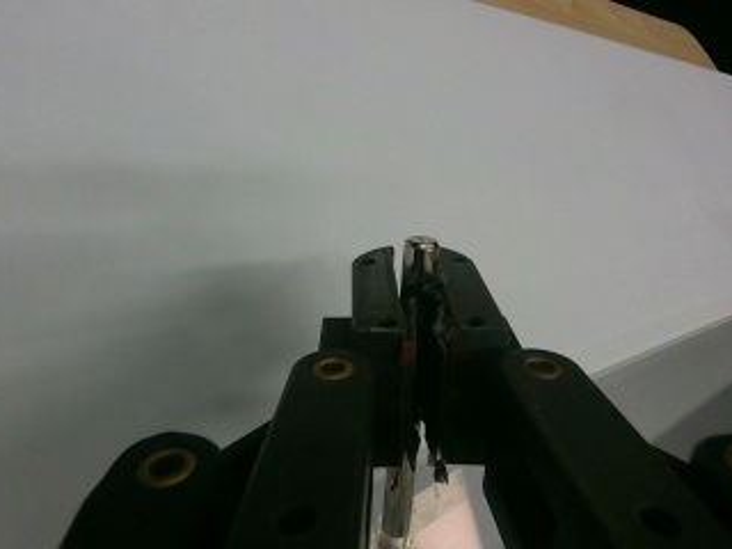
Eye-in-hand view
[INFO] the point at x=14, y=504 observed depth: 3 in
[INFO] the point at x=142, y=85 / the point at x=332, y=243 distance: 3 in
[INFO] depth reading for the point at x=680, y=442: 7 in
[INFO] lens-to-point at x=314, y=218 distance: 6 in
